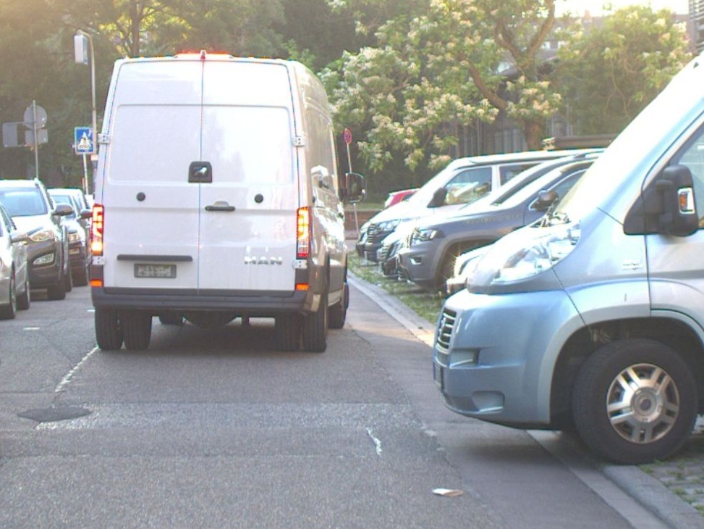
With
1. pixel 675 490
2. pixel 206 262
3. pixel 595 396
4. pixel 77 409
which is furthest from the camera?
pixel 206 262

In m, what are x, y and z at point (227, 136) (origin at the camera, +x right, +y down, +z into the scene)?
(-1.06, -1.08, 21.03)

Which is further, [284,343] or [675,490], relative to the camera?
[284,343]

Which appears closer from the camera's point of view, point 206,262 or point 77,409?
point 77,409

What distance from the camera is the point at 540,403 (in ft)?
43.2

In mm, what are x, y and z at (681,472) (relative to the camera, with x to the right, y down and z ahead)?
(1669, 1044, 12704)

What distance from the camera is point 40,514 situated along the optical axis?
35.8ft

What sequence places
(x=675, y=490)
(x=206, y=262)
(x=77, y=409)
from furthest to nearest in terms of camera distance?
(x=206, y=262) > (x=77, y=409) > (x=675, y=490)

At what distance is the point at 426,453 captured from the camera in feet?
45.0

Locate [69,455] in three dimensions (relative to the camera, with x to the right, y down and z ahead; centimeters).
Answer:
(-152, 102, 1330)

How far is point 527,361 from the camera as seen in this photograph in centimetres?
1313

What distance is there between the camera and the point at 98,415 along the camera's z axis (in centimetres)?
1592

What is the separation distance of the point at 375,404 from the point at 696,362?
392cm

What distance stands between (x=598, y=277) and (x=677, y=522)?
7.50ft

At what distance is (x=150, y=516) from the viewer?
35.8ft

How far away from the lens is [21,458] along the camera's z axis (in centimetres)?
1329

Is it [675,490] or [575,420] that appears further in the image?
[575,420]

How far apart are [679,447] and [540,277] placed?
3.73 ft

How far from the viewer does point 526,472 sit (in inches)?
507

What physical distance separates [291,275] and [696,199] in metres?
8.55

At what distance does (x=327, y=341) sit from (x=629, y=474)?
945 centimetres

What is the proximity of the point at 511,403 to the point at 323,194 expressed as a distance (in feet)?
25.7

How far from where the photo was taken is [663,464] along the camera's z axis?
1299 centimetres
